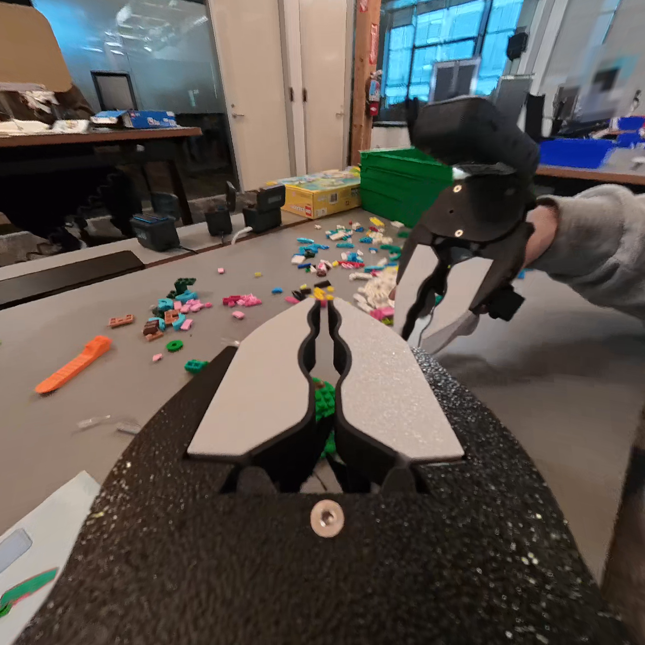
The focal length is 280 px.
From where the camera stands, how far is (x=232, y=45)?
3.288m

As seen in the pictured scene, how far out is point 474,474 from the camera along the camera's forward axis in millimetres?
60

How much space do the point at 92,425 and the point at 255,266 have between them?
30.2cm

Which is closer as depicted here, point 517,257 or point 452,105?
point 452,105

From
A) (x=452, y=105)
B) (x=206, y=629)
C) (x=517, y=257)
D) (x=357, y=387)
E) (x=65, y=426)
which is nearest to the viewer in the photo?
(x=206, y=629)

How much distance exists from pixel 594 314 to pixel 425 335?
27.2 centimetres

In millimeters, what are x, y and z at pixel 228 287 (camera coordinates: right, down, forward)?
(-136, -51, 410)

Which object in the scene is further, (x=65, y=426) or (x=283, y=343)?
(x=65, y=426)

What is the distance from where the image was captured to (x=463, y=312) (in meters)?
0.211

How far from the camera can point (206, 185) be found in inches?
149.17

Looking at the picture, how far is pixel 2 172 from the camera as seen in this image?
114.1cm

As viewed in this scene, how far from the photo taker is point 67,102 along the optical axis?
1.627 metres

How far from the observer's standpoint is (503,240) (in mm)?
206

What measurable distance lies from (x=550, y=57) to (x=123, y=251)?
7655 mm

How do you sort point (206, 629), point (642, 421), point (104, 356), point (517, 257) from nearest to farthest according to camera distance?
point (206, 629), point (517, 257), point (104, 356), point (642, 421)

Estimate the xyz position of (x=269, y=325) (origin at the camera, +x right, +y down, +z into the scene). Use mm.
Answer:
(-20, 1, 106)

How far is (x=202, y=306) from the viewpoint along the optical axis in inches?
14.31

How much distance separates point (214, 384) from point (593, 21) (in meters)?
7.717

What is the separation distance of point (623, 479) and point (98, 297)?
1.859ft

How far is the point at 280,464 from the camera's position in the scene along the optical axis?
0.230 ft

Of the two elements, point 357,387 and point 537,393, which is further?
point 537,393

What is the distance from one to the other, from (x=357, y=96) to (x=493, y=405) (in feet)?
13.088

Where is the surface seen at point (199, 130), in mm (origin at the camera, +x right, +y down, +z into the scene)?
(-647, -1012, 1492)
